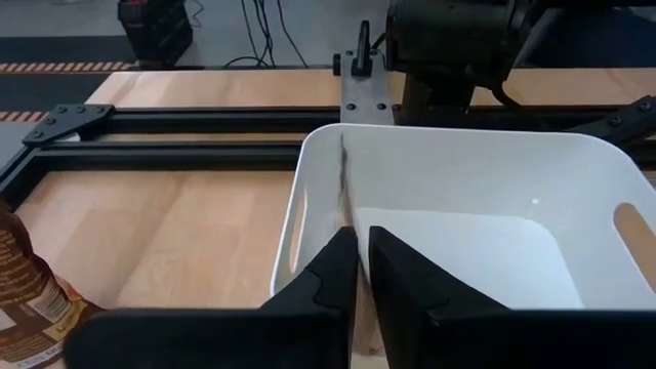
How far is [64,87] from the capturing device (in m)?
2.009

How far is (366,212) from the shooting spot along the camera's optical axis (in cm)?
26.3

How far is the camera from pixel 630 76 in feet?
1.295

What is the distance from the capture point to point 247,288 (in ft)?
0.754

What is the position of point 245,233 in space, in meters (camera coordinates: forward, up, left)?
(0.261, -0.035, 0.067)

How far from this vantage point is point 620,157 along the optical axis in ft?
0.631

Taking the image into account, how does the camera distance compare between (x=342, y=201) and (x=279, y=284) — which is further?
(x=342, y=201)

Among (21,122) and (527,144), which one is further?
(21,122)

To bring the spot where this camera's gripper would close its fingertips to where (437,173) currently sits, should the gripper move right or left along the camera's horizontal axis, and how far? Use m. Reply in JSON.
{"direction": "right", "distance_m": 0.065}

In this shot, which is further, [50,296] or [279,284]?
[50,296]

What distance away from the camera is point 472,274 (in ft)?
0.753

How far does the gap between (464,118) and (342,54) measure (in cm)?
19.6

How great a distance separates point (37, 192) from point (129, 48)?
2.520m

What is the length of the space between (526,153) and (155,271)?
10.71 inches

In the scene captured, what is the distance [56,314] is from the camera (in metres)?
0.184

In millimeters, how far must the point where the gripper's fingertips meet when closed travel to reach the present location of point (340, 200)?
145

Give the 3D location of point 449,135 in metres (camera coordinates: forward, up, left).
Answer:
(0.216, 0.034, -0.077)

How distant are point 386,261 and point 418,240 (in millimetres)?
175

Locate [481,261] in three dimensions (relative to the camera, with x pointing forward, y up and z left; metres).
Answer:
(0.235, -0.052, -0.107)

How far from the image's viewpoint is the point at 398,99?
0.352 m

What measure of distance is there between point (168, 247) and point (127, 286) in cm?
3.7

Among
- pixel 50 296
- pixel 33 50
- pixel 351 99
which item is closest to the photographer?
pixel 50 296

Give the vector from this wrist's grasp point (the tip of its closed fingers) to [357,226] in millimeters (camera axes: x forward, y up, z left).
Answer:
(146, -10, -10)

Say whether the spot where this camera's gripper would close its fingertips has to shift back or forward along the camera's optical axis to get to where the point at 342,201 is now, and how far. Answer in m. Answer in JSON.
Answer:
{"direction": "forward", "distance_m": 0.146}

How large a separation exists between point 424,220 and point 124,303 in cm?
22.3

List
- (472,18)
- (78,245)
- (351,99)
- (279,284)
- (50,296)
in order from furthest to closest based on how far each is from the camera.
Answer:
(351,99)
(78,245)
(472,18)
(50,296)
(279,284)

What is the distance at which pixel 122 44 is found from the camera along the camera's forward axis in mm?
2356
